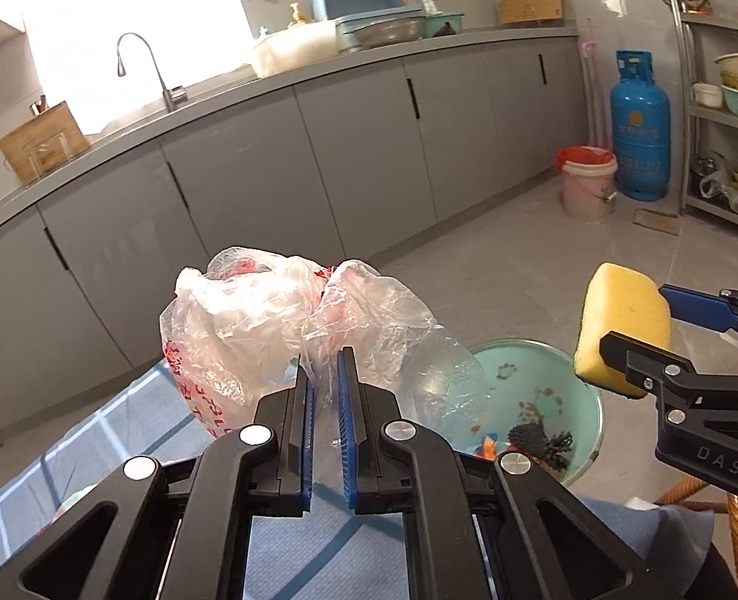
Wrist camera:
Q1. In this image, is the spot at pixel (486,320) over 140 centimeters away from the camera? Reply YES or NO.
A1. NO

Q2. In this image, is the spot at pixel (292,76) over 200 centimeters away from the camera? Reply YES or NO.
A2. NO

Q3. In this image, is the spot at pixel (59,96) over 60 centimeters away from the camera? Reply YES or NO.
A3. YES

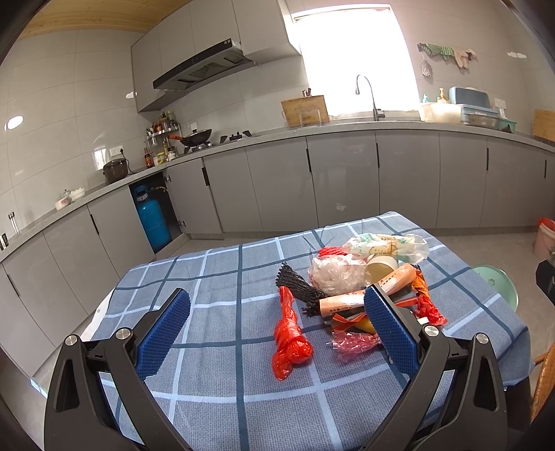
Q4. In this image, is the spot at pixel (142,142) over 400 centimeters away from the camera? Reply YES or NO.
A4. NO

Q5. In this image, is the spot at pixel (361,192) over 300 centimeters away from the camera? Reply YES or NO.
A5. NO

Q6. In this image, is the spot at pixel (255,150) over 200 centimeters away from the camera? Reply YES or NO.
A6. NO

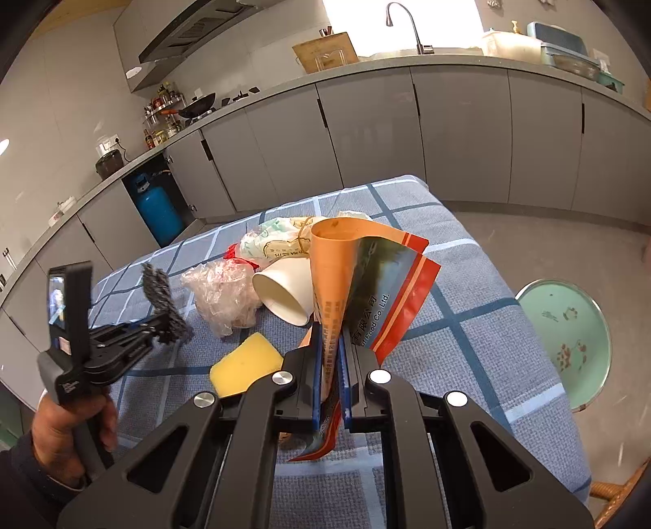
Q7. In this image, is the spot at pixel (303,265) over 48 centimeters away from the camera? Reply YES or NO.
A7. NO

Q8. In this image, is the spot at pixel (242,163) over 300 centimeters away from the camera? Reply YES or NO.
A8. NO

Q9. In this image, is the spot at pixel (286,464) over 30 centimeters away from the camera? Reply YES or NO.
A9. NO

